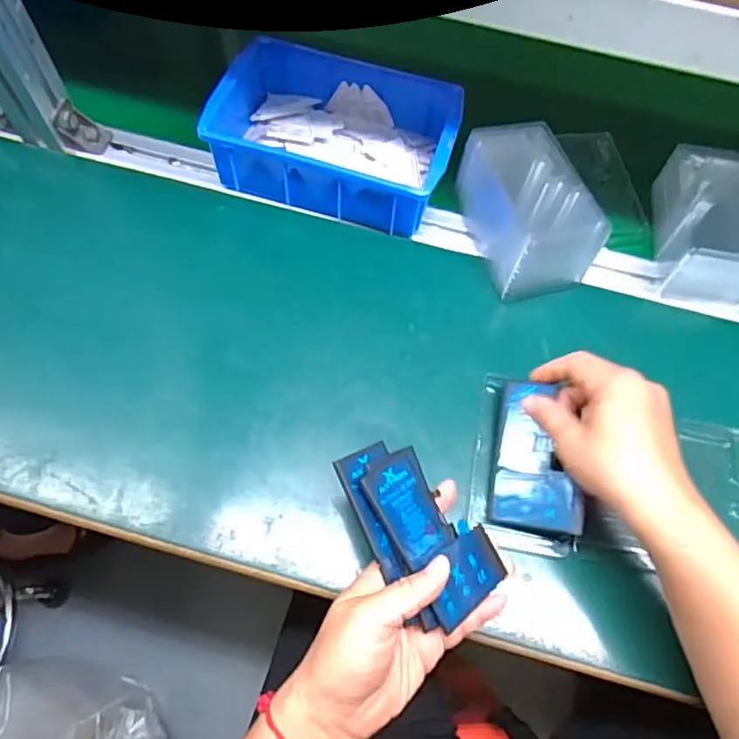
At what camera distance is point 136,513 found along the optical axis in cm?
40.3

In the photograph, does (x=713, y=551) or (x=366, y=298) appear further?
(x=366, y=298)

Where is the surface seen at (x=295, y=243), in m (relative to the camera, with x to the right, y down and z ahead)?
(-0.064, -0.109, 0.501)

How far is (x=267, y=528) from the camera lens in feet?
1.328

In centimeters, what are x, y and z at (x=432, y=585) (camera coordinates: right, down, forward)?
(3.5, 12.1, 32.4)

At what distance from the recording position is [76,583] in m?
0.996

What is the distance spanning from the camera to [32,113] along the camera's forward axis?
1.593 feet

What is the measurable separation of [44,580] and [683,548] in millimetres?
1001

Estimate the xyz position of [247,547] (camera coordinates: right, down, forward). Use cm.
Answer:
(-8.4, 12.2, 39.8)

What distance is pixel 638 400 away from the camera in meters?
0.349

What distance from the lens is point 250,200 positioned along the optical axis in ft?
1.696

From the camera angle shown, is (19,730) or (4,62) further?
(19,730)

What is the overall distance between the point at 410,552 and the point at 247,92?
420mm

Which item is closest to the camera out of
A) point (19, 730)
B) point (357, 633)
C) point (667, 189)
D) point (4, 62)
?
point (357, 633)

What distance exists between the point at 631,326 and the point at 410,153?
9.50 inches

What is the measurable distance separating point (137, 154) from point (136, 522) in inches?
13.21

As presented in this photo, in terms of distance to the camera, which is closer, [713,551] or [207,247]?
[713,551]

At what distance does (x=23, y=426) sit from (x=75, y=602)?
2.410ft

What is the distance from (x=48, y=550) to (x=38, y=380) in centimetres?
63.7

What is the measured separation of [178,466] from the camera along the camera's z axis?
418 mm

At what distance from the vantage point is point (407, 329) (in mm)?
472

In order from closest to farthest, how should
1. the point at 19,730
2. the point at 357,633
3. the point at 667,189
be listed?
the point at 357,633, the point at 667,189, the point at 19,730

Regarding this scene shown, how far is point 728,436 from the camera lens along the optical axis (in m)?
0.440
